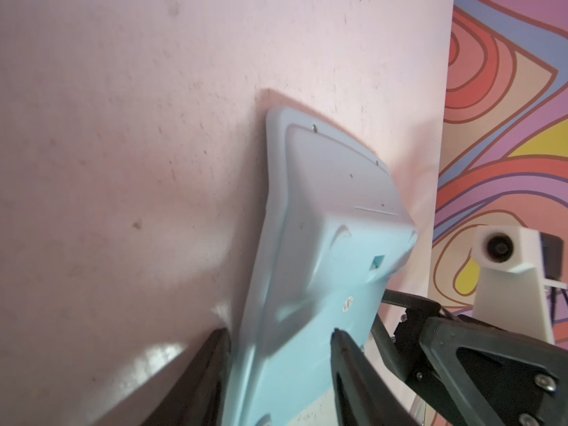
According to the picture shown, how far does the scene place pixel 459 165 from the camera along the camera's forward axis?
1.206ft

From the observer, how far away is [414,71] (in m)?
0.212

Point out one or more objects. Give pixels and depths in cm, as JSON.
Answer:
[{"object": "round label", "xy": [348, 304], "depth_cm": 11.8}]

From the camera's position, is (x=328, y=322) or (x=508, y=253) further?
(x=508, y=253)

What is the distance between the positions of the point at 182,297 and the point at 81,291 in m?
0.029

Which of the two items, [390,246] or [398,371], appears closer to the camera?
[390,246]

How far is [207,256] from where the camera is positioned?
8.7cm

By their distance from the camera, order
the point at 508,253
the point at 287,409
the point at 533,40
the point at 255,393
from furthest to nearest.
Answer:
the point at 533,40 > the point at 508,253 > the point at 287,409 > the point at 255,393

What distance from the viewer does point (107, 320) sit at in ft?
0.220

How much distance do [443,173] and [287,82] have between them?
1.249ft

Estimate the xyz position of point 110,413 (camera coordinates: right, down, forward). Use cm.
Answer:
(-5.2, 5.7, 7.2)

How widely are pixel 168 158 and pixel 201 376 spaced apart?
2.47 inches

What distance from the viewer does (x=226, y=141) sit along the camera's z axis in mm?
85

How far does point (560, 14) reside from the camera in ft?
0.869

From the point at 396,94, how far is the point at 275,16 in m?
0.135

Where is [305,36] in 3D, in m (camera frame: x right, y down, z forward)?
(0.009, -0.074, 0.106)

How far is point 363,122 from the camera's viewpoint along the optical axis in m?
0.156

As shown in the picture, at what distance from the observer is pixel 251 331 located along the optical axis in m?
0.091
